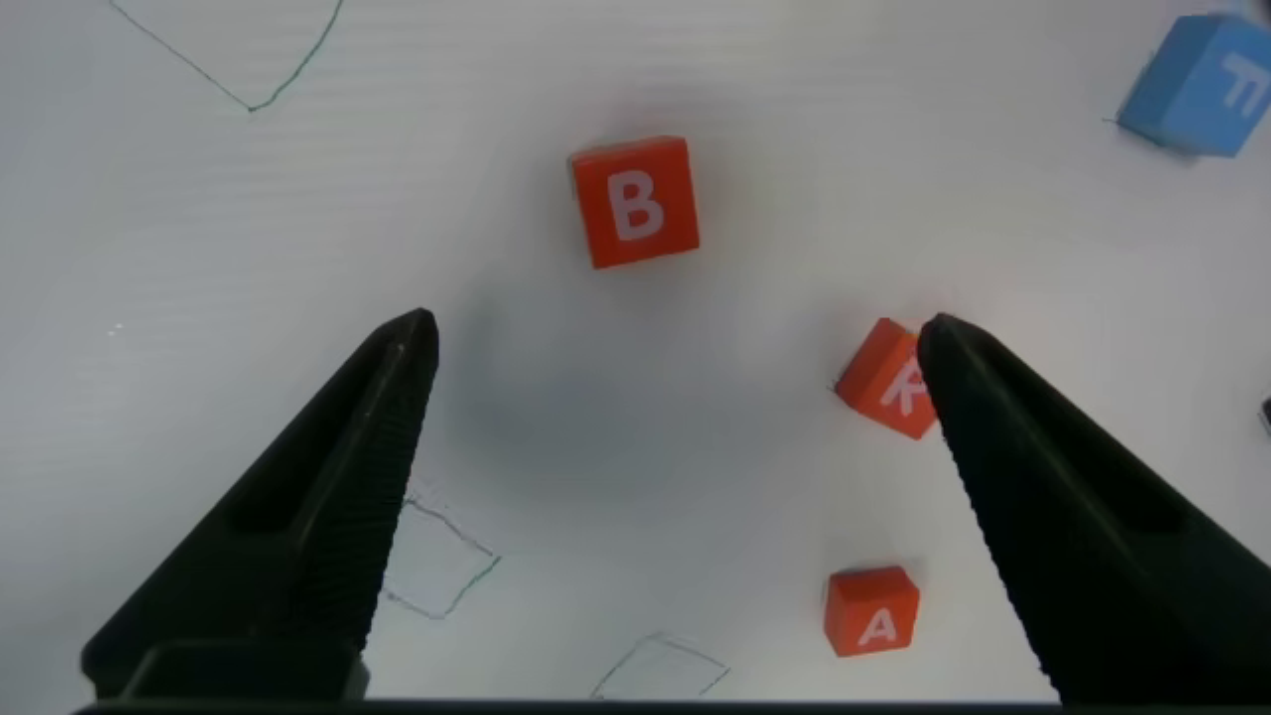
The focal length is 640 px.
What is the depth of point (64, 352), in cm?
17.8
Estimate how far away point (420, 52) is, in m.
0.161
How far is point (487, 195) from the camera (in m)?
0.177
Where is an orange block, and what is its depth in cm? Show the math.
Pixel: (870, 602)
Edges: (825, 616), (916, 606)
Size in the image = sqrt((916 - 825)^2 + (616 - 606)^2) = 92 px
True size ≈ 3.4 cm
Depth = focal length * true size / size in the image = 640 * 3.4 / 92 = 23.7 cm
